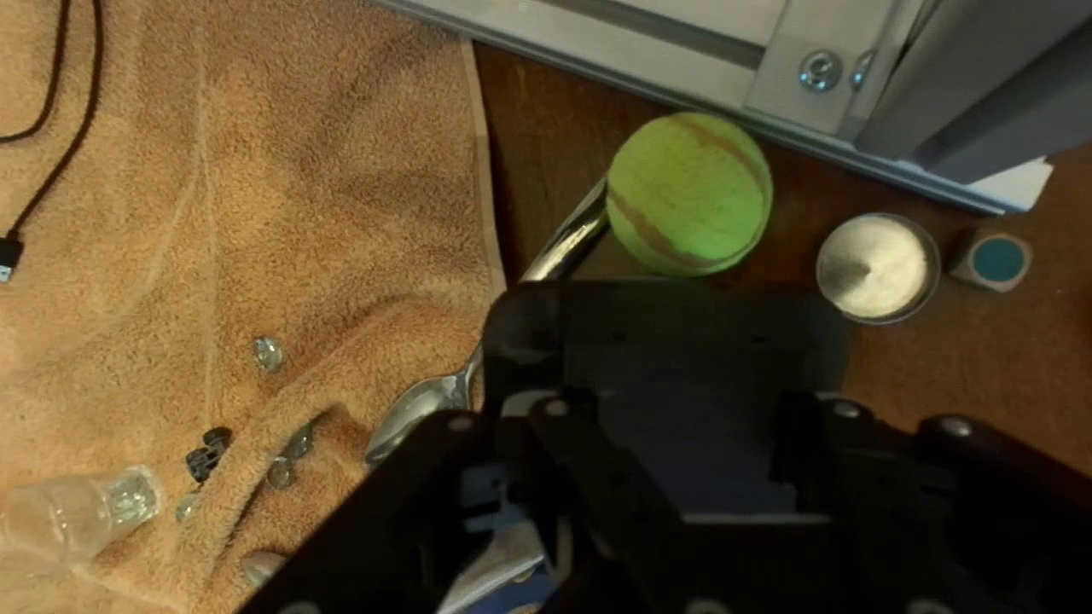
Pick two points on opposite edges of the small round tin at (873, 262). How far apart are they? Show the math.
Real span ≈ 4.5 cm
Opposite edges: (835, 229), (922, 305)
Span in the image = √((922 - 835)² + (305 - 229)²) = 116 px
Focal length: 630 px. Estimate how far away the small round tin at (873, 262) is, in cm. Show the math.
Distance = focal length · real span / span in the image = 630 · 4.5 / 116 = 24.4 cm
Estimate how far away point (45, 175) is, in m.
0.398
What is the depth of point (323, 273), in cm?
33.5
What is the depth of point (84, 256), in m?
0.393
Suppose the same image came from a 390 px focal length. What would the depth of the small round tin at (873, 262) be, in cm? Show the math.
Distance = focal length · real span / span in the image = 390 · 4.5 / 116 = 15.1 cm
